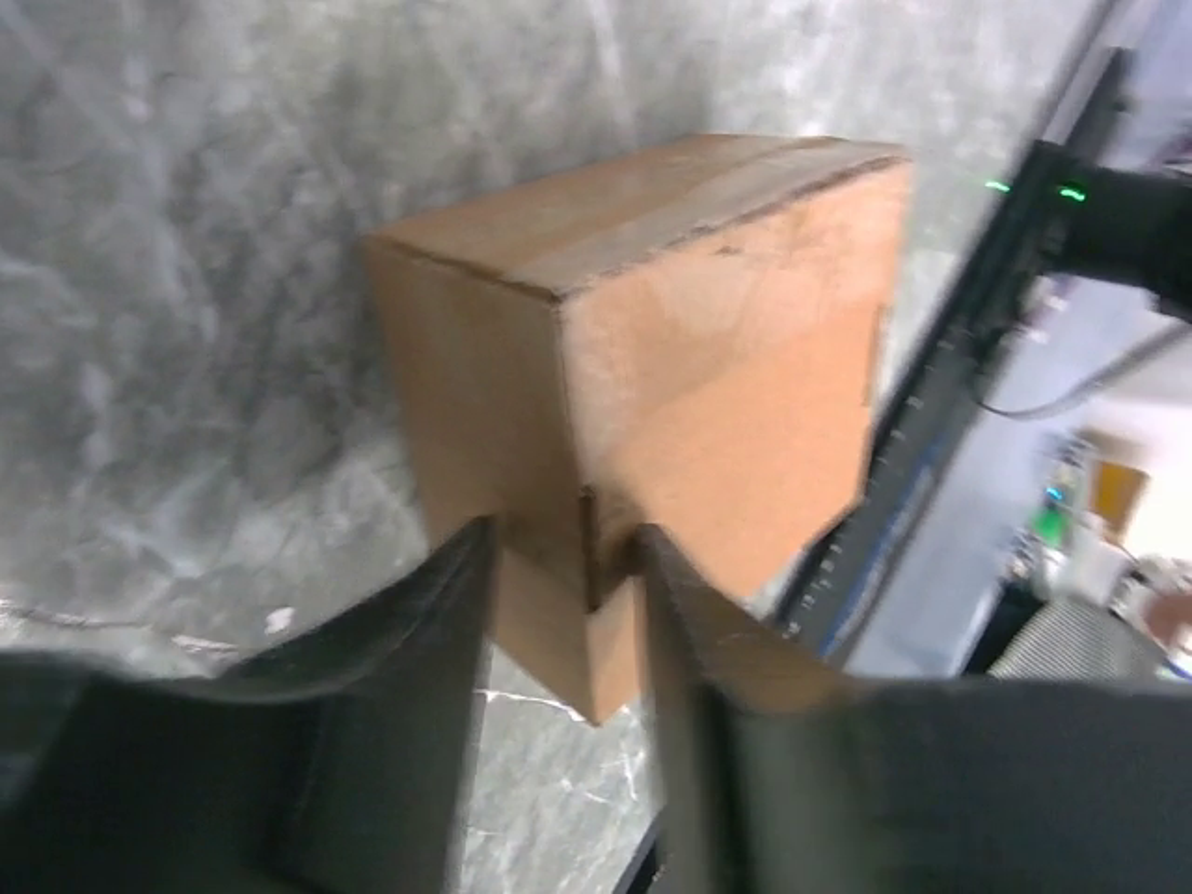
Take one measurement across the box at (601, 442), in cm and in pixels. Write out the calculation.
Actual size ≈ 12.2 cm
Endpoints: (418, 493), (875, 366)
Size in the image = √((875 − 418)² + (493 − 366)²) = 474 px
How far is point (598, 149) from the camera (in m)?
0.18
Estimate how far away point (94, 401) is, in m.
0.12
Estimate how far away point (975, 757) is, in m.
0.03
